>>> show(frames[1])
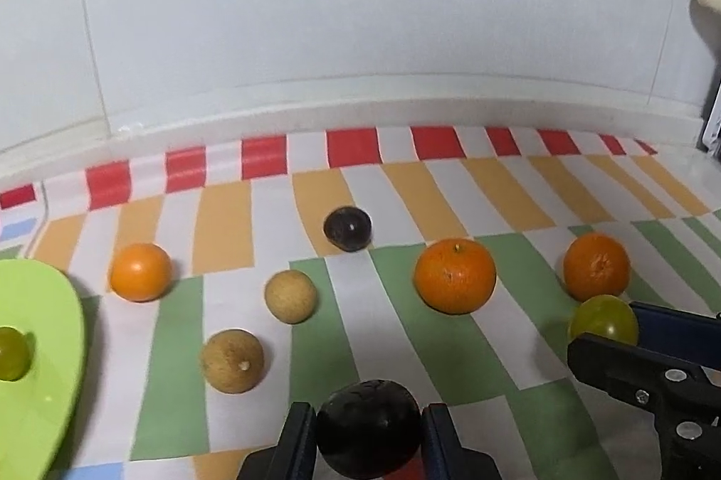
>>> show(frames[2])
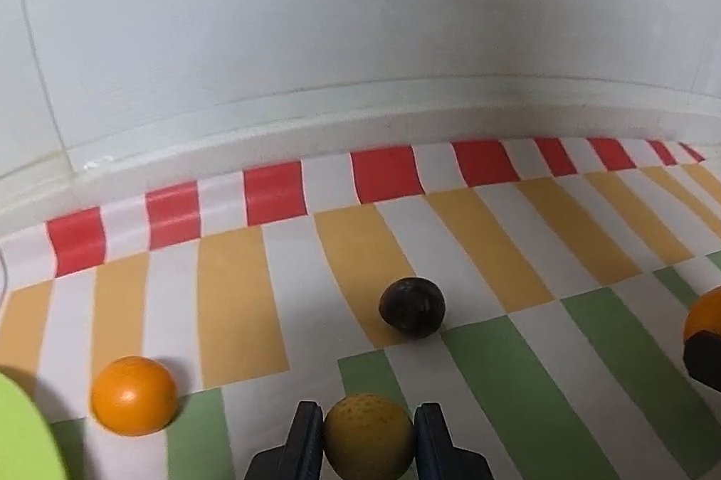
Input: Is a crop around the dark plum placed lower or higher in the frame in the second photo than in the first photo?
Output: Lower
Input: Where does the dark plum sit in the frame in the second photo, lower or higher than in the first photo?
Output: Lower
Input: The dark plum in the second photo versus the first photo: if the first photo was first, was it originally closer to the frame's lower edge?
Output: No
